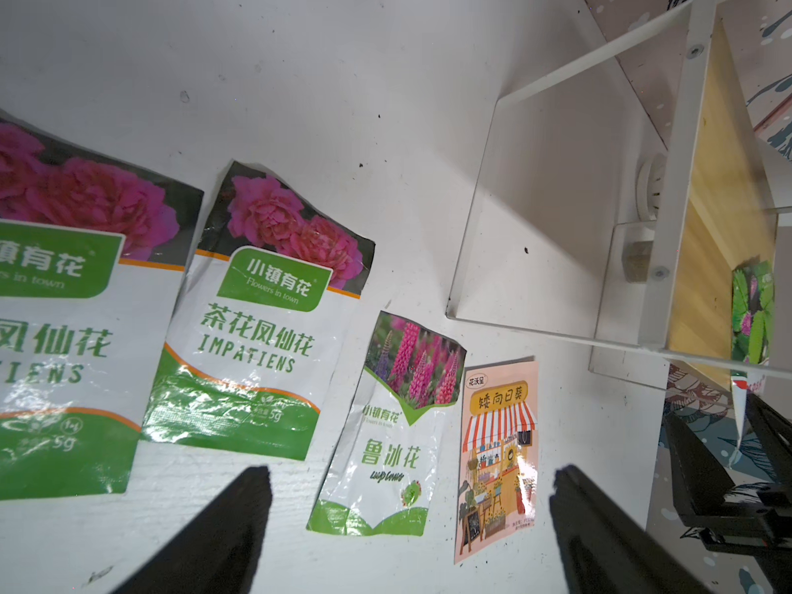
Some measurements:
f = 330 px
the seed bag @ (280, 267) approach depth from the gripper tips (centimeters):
12.4
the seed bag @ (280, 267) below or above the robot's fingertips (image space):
above
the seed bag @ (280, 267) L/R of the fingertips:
left
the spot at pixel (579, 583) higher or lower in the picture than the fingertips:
lower
